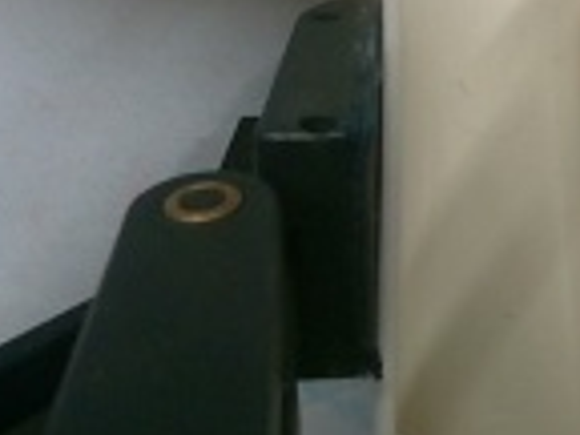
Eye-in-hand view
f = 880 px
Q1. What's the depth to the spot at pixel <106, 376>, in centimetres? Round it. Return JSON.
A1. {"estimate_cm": 6}

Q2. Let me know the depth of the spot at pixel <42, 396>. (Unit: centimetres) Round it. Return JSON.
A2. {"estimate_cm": 7}

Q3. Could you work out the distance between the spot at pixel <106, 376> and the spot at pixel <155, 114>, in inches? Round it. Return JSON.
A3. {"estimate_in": 3}

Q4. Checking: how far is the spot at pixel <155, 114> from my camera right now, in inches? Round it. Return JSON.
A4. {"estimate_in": 5}

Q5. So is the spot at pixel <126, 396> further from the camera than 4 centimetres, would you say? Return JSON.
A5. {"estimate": true}

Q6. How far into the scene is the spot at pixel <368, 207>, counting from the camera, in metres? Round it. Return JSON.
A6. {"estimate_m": 0.08}

